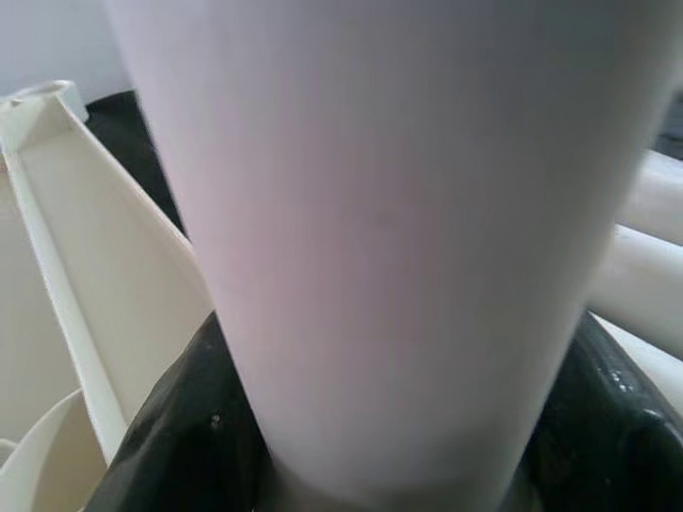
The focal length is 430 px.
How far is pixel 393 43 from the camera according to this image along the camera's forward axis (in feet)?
0.136

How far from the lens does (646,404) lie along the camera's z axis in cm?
5.7

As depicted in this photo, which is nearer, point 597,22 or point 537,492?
point 597,22

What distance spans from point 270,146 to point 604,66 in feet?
0.114

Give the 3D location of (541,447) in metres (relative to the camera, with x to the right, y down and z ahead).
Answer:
(0.029, 0.029, 0.062)

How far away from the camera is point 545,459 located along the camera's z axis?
0.200 ft

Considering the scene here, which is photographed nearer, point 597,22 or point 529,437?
point 597,22

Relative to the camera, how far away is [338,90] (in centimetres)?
4.3

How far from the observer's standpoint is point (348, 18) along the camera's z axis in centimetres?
4.1

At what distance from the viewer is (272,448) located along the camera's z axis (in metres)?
0.062

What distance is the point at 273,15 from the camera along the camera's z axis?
0.137 feet

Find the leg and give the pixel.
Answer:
[383,236]

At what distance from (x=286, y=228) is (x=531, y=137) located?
28 mm

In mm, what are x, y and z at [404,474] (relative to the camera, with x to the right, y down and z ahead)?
(8, 30, 56)

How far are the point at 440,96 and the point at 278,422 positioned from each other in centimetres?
4.7

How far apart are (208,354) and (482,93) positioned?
0.050m

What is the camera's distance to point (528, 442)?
0.206ft
